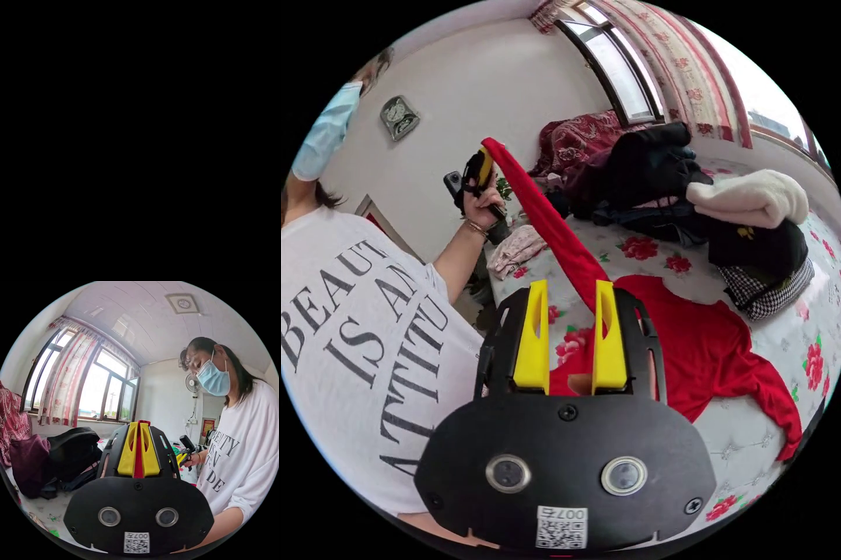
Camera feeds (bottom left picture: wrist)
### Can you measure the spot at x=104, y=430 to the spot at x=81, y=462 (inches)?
68.4 in

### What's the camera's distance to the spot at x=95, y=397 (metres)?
1.953 m

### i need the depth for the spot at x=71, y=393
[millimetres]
1202 mm

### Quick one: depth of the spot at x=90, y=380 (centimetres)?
171.1 cm

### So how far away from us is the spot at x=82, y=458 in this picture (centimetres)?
48.8 cm

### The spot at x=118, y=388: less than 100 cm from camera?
No

